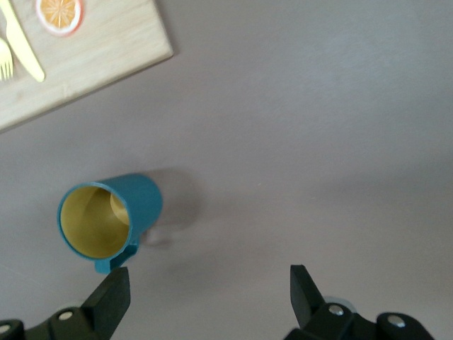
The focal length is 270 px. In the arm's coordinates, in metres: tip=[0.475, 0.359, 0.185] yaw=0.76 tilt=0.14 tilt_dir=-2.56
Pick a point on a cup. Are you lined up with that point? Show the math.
Cup: at (104, 215)
Going straight down, the gripper lands at: (239, 204)
Offset right in the image ~ -0.174 m
Offset up in the image ~ -0.014 m
Image right, in the arm's axes = (cos(yaw), sin(yaw)) = (cos(0.76), sin(0.76)) = (0.725, 0.689)
Image up, in the arm's axes = (-sin(yaw), cos(yaw)) = (-0.689, 0.725)
Move = offset right * image right + offset up * image up = -0.174 * (0.725, 0.689) + (-0.014) * (-0.689, 0.725) = (-0.117, -0.130) m
Target = tip + move = (0.475, 0.359) + (-0.117, -0.130) = (0.358, 0.229) m
Length of the move = sqrt((-0.117)**2 + (-0.130)**2) = 0.175 m
Lined up (within 0.02 m)? 0.175 >= 0.02, so no
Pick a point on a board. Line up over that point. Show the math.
Board: at (120, 38)
Going straight down, the gripper lands at: (239, 204)
Offset right in the image ~ -0.139 m
Offset up in the image ~ 0.204 m
Image right, in the arm's axes = (cos(yaw), sin(yaw)) = (cos(0.76), sin(0.76)) = (0.725, 0.689)
Image up, in the arm's axes = (-sin(yaw), cos(yaw)) = (-0.689, 0.725)
Move = offset right * image right + offset up * image up = -0.139 * (0.725, 0.689) + 0.204 * (-0.689, 0.725) = (-0.241, 0.052) m
Target = tip + move = (0.475, 0.359) + (-0.241, 0.052) = (0.234, 0.411) m
Length of the move = sqrt((-0.241)**2 + 0.052**2) = 0.247 m
Already lined up (within 0.02 m)? 0.247 >= 0.02, so no
